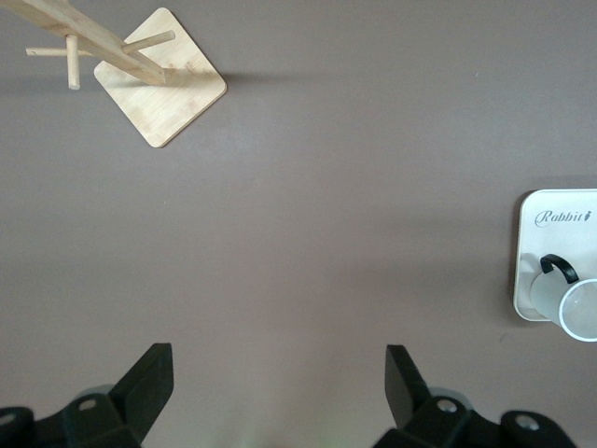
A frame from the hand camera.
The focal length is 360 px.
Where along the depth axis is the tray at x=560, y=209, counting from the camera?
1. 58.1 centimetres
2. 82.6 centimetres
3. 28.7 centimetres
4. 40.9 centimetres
1. 58.1 centimetres
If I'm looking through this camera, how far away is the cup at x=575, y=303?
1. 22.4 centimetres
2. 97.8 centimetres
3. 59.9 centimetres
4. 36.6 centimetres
3. 59.9 centimetres
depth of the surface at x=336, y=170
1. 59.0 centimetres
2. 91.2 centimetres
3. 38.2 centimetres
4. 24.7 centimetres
1. 59.0 centimetres
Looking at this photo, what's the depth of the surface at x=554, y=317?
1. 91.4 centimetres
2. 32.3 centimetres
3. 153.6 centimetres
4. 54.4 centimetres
4. 54.4 centimetres
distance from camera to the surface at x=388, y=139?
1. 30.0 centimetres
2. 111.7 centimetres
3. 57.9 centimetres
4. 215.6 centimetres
3. 57.9 centimetres
